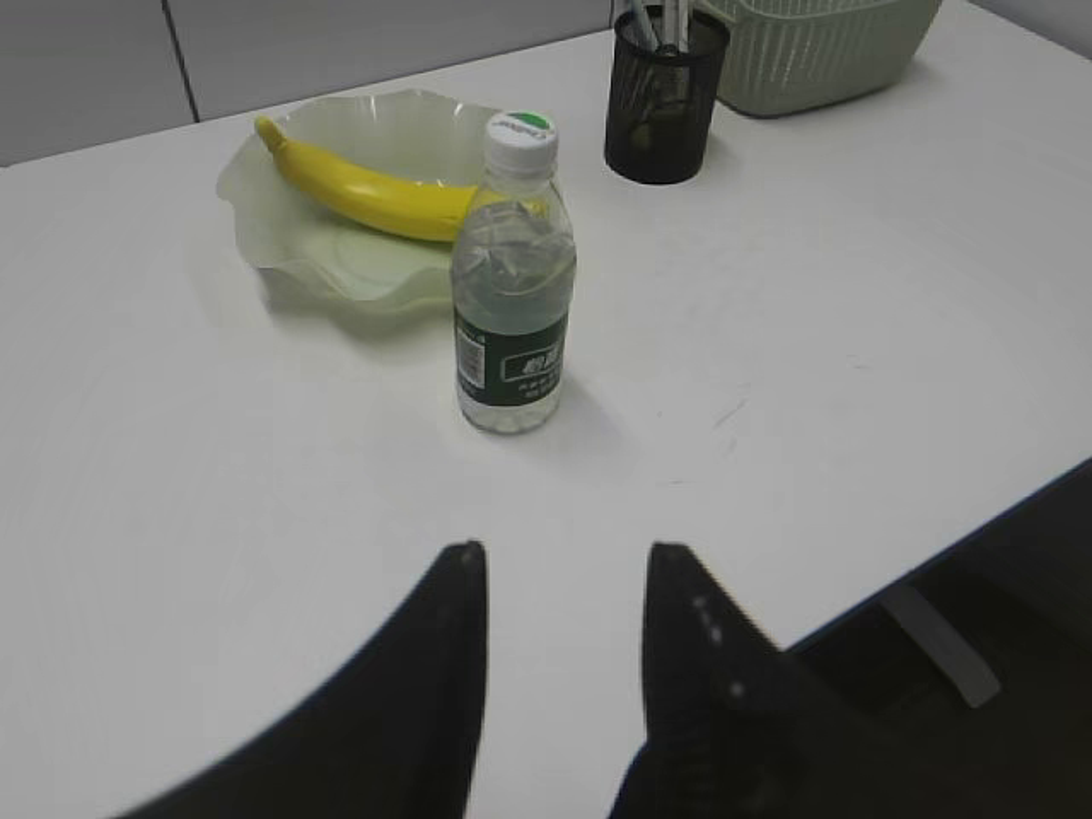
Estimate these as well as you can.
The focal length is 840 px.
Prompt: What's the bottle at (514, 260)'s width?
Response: Maybe 56mm.

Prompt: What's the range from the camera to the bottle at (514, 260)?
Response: Its depth is about 374mm.

